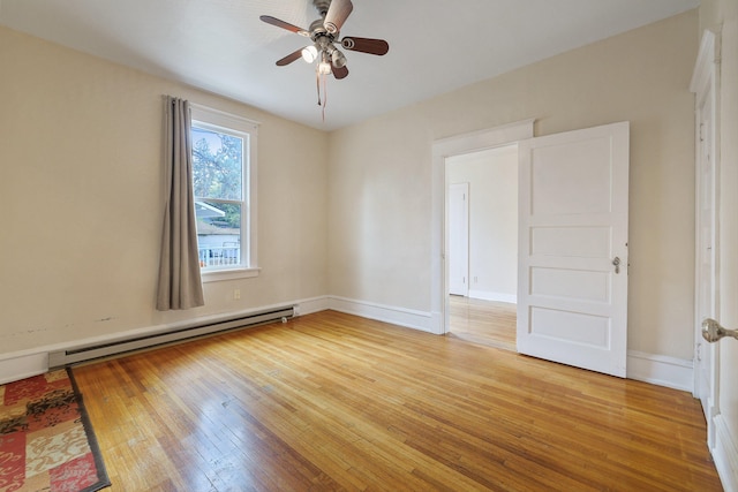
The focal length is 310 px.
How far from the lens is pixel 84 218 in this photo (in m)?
2.92

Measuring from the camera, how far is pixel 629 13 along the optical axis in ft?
7.78

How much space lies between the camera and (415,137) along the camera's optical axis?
4.02 m

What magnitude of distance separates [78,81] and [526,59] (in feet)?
13.7

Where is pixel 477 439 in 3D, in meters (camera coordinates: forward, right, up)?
(1.84, 0.64, -1.14)

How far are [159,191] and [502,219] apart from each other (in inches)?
212

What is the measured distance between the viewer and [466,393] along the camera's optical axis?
2.38m

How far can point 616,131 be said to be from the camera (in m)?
2.57

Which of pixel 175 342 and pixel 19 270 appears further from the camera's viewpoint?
pixel 175 342

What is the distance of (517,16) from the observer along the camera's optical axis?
2426 millimetres

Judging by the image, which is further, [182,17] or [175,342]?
[175,342]

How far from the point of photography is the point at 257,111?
4215mm

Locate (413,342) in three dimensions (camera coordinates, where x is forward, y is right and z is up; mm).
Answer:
(3523, 500, -1090)

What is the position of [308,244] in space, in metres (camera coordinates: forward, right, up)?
(4.90, -0.95, 0.02)

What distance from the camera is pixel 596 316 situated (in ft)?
8.86

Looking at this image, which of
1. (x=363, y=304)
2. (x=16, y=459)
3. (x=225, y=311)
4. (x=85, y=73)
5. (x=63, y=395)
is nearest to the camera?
(x=16, y=459)

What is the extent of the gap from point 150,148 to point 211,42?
1.33 m

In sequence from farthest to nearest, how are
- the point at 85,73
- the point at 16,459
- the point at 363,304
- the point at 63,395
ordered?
the point at 363,304, the point at 85,73, the point at 63,395, the point at 16,459

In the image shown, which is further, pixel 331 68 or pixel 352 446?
pixel 331 68

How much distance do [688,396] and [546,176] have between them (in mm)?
1995

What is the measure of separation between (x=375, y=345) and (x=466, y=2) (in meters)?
3.16

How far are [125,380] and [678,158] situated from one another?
4.75 m

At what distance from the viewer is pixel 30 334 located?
2674 mm
